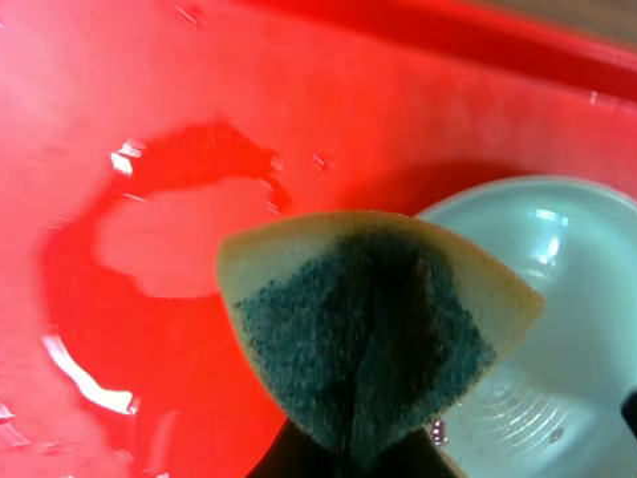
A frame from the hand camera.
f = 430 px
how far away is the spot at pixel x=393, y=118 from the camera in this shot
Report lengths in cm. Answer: Close to 16.8 cm.
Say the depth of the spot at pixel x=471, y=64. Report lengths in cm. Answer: It's about 16.6 cm away.
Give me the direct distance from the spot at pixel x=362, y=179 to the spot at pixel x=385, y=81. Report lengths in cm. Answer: Roughly 3.8 cm in a straight line.
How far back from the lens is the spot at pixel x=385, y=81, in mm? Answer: Roughly 164 mm from the viewpoint.
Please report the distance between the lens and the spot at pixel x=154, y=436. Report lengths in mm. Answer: The camera is 186 mm from the spot at pixel x=154, y=436.
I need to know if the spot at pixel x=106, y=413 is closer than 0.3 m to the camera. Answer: Yes
